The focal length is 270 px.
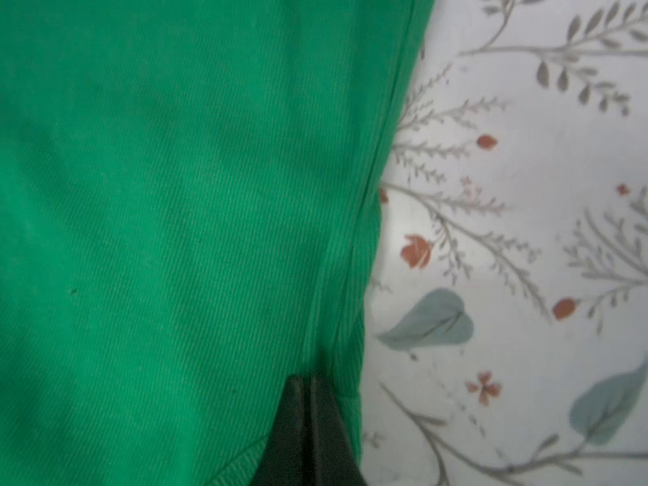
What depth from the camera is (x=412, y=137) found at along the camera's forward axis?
10.8 cm

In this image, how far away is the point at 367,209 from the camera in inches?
4.15

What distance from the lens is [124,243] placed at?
0.10m

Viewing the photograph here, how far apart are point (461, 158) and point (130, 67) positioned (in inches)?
5.47

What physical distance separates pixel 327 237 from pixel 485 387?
0.245 feet

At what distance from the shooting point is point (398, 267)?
0.343 feet

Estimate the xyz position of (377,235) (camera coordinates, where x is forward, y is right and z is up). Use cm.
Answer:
(10.5, 2.0, 0.3)

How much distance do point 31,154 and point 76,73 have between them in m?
0.04

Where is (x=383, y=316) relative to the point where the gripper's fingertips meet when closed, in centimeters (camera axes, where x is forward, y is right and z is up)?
(0.8, 2.9, 2.3)

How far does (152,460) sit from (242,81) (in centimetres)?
13.8

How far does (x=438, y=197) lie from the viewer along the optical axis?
0.11 meters

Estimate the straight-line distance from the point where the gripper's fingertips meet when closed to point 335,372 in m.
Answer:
0.01

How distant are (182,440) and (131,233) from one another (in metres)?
0.07

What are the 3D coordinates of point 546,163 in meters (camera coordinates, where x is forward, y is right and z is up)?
(0.105, 0.082, 0.027)

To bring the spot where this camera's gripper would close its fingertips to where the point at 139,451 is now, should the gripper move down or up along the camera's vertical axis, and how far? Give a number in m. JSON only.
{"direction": "down", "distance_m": 0.023}

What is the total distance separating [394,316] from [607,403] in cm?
7.3

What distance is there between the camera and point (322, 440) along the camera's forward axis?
6.6 cm

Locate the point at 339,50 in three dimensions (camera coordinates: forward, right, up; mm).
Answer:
(111, 6, 74)

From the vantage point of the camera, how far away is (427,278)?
104 millimetres

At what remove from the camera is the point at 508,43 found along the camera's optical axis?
0.11 m

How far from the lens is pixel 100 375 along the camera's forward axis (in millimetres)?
97

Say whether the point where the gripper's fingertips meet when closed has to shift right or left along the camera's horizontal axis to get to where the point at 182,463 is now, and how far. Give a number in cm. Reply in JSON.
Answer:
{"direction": "left", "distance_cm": 4.5}
